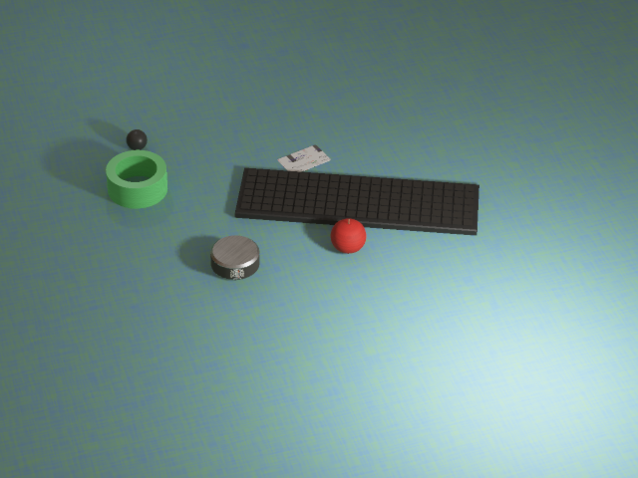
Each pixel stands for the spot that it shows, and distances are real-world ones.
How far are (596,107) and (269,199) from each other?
702 mm

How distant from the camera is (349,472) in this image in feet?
8.568

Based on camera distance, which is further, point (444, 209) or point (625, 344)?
point (444, 209)

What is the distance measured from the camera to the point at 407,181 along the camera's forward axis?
3.109 metres

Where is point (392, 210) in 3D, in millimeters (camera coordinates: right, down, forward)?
(131, -51, 3048)

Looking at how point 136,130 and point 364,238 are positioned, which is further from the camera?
point 136,130

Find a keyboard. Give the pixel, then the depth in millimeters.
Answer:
(359, 201), 3066 millimeters

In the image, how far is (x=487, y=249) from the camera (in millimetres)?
2999

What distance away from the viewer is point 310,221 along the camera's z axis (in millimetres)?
3040

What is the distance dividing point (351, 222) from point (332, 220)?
79 millimetres

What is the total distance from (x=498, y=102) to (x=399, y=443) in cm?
91.6

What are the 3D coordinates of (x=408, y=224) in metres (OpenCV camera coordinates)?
(0.159, -0.026, 3.025)

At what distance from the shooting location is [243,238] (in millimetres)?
2960

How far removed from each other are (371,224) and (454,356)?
1.122 feet

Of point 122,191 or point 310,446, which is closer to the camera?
point 310,446

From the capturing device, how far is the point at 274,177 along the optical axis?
10.226 ft

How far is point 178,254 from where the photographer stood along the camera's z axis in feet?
9.775

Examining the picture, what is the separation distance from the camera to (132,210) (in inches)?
120.70
